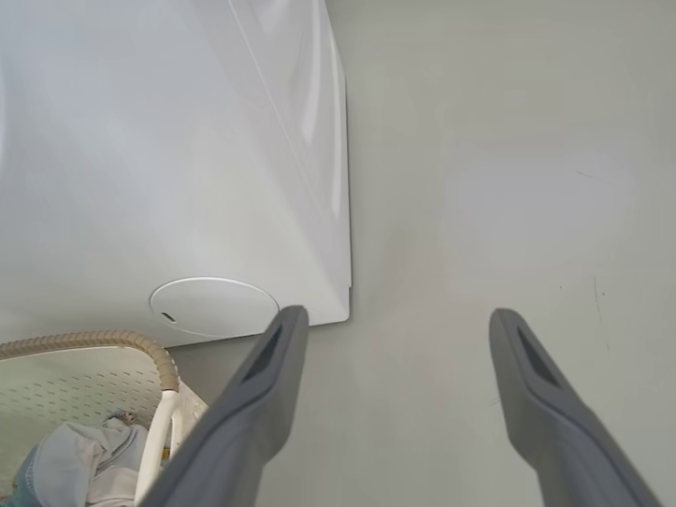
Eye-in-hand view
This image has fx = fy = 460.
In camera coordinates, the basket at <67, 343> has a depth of 36 centimeters.
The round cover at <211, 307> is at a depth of 40 centimeters.
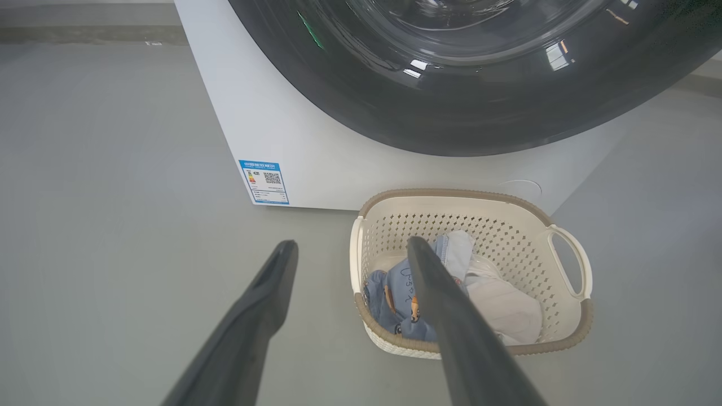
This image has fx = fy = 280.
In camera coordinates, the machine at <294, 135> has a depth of 39 centimeters.
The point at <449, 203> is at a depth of 43 centimeters.
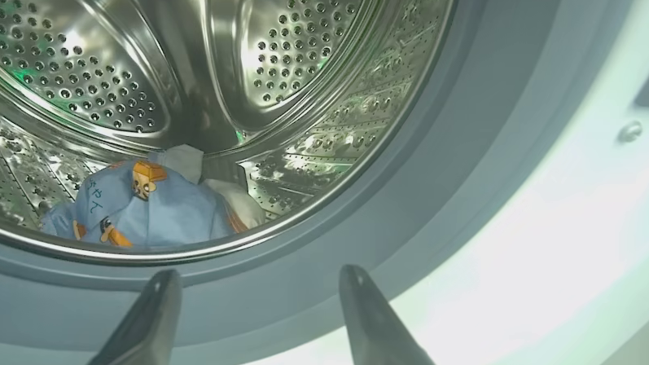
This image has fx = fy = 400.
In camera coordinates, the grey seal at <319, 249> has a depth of 21 centimeters.
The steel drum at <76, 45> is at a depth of 37 centimeters.
